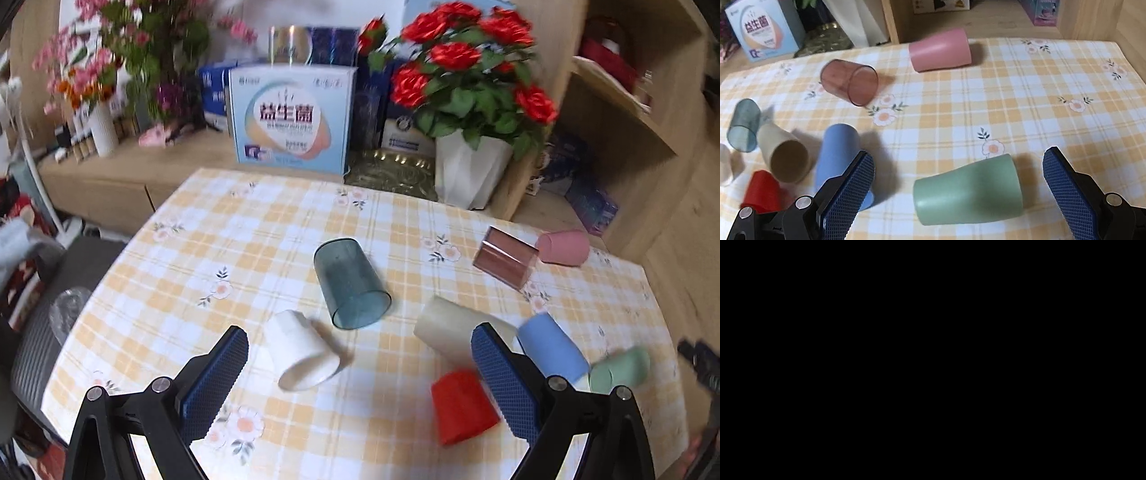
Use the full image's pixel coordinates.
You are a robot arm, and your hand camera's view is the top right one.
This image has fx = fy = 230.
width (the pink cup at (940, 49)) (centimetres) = 6.4
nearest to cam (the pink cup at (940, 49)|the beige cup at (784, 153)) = beige cup
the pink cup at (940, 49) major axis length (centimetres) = 10.6
